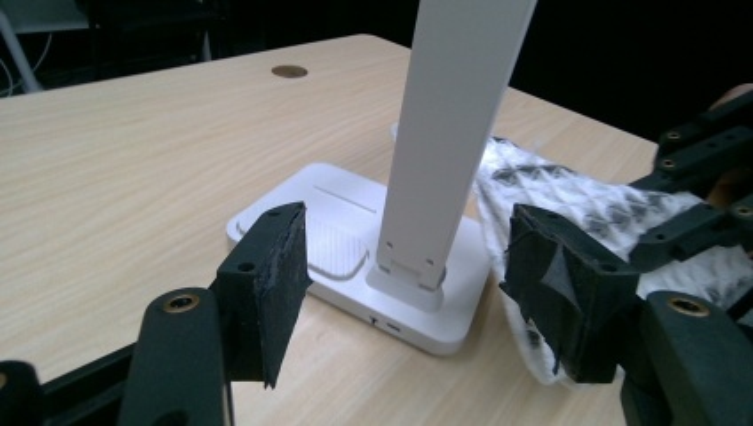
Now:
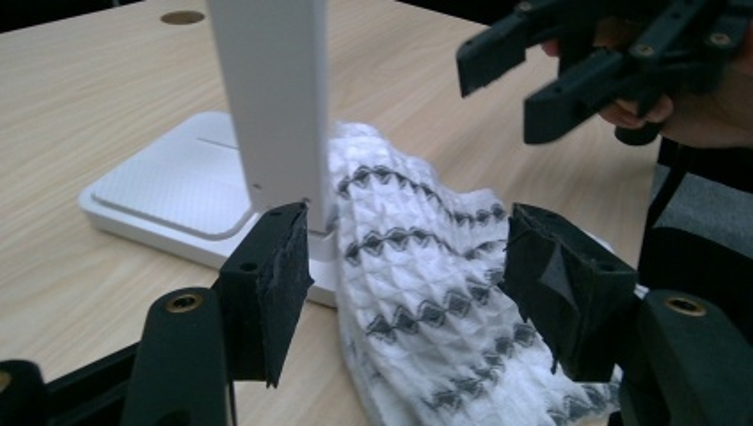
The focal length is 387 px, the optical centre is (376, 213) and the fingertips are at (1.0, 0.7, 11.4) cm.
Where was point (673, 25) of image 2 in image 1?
out of view
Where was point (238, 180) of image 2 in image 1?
[354, 231]
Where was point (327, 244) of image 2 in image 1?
[433, 298]
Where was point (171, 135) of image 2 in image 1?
[293, 181]
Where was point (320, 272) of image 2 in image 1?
[420, 321]
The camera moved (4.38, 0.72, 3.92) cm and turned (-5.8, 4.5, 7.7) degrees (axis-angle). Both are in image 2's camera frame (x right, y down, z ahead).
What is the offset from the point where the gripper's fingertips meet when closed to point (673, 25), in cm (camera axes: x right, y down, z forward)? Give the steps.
Same point in image 1: out of view, so can't triangulate
Depth ≈ 14.9 cm
Right of the camera ≈ 11.6 cm
Down from the camera ≈ -7.3 cm
Offset = (right, down, depth) − fingertips = (11.6, -7.3, 14.9) − (1.0, 0.7, 11.4) = (10.6, -8.0, 3.5) cm
If I closed now, would that point be between the fingertips? no
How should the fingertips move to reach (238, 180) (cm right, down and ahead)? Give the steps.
Same point in image 1: (354, 231)
Lens distortion: small
Corrected for the turn = (354, 231) rotated by (5.8, -4.5, -7.7) degrees = (323, 197)
Shift in x = 323 − 238 = 85 px
Pixels from centre = 323 − 376 = -53 px
Depth = (focal length × move right − pixels from centre × move ahead) ÷ shift = (387 × 4.38 − (-53) × 3.92) ÷ 85 = (1695.06 − (-207.76)) ÷ 85 = 1902.82 ÷ 85 = 22.4 cm
Right of the camera = (x − centre x) × depth ÷ focal length = (238 − 376) × 22.4 ÷ 387 = -8.0 cm
Down from the camera = (y − centre y) × depth ÷ focal length = (180 − 213) × 22.4 ÷ 387 = -1.9 cm
Offset = (right, down, depth) − fingertips = (-8.0, -1.9, 22.4) − (1.0, 0.7, 11.4) = (-9.0, -2.6, 11.0) cm
If I closed now, would that point be between the fingertips? no
